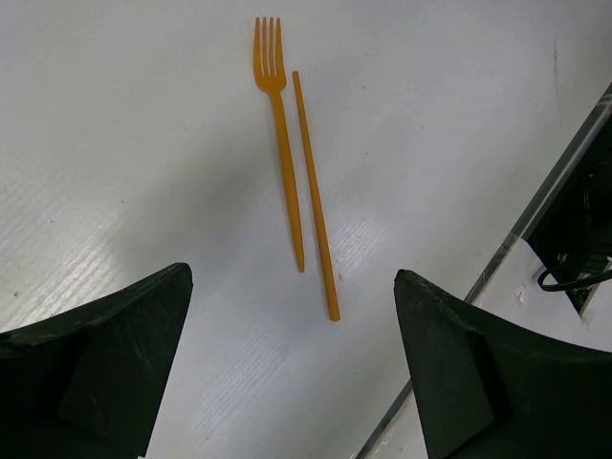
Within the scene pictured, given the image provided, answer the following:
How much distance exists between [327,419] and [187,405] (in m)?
0.106

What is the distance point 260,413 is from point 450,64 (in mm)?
326

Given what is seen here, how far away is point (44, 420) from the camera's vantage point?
0.228 feet

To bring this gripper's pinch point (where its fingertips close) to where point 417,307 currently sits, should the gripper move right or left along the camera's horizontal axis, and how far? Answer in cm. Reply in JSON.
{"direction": "right", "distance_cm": 4.1}

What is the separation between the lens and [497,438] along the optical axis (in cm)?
7.2

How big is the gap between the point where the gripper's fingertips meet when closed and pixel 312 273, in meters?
0.133

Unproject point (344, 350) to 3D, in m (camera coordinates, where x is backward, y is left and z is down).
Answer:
(-0.292, -0.030, 0.091)

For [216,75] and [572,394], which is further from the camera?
[216,75]

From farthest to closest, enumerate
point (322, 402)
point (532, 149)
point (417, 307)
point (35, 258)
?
point (532, 149)
point (322, 402)
point (35, 258)
point (417, 307)

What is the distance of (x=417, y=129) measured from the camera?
31.5 centimetres

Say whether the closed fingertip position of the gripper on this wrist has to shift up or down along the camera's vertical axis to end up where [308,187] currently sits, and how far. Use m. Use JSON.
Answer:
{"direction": "up", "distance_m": 0.050}

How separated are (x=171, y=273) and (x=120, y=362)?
0.042m

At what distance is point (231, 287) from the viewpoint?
0.852 feet

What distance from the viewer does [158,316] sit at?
120 mm

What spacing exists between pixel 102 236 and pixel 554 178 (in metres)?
0.409

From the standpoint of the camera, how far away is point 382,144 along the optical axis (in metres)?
0.303

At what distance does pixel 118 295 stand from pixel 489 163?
33.6 cm

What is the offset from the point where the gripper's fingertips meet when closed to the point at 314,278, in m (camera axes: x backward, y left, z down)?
(-0.133, -0.012, 0.018)

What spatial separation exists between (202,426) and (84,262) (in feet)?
0.436

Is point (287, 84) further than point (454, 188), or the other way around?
point (454, 188)

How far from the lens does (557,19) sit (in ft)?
1.237

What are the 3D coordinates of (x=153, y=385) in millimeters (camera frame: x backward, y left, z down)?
(-117, 48, 48)

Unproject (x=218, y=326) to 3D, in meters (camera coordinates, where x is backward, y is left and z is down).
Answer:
(-0.257, 0.060, 0.064)

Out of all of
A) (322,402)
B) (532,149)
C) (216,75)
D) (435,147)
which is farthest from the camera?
(532,149)

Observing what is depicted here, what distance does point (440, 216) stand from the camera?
0.324m

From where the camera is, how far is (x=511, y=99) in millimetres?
354

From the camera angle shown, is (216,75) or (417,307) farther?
(216,75)
